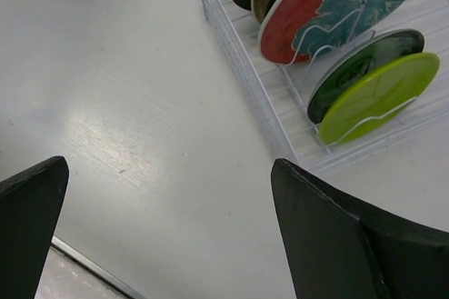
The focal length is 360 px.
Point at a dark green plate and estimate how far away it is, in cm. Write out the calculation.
Location: (393, 45)
Opposite edges: (308, 106), (415, 31)
Size in pixels = sqrt((415 - 308)**2 + (106 - 31)**2) = 131 px
Actual size ~ 13.4 cm
Depth = focal length * actual size / size in pixels = 360 * 13.4 / 131 = 36.8 cm
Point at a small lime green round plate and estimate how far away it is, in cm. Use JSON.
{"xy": [401, 80], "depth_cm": 38.3}
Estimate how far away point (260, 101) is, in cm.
48.7
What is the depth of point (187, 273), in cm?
42.3
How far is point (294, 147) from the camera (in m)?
0.47
